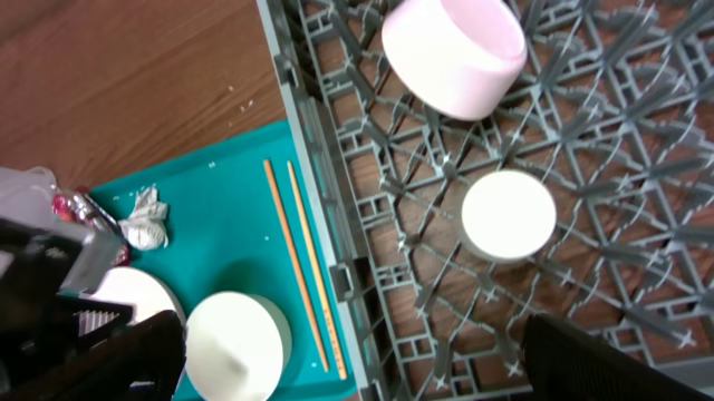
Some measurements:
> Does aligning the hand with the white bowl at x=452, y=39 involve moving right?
yes
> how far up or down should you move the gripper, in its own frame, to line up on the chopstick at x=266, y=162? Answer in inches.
The gripper's vertical error to the chopstick at x=266, y=162, expressed in its own frame, is 2.5 inches down.
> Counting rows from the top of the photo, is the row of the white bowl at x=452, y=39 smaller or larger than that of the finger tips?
The row number is smaller for the white bowl at x=452, y=39.
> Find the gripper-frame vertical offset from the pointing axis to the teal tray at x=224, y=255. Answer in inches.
For the arm to point straight at the teal tray at x=224, y=255, its up/down shift in the end effector's frame is 6.7 inches down.
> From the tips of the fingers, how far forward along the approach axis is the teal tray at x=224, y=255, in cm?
Estimated 29.3 centimeters.
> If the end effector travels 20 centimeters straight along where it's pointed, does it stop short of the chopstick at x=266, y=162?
yes
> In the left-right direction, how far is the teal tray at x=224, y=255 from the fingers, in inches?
About 6.2 inches left, I think.
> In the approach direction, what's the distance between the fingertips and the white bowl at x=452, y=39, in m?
Something like 0.212 meters.
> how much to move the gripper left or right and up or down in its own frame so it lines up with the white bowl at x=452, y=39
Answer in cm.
The gripper should go 6.9 centimeters right and 6.8 centimeters up.
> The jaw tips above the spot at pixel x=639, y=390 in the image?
Yes.
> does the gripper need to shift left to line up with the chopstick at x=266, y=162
yes
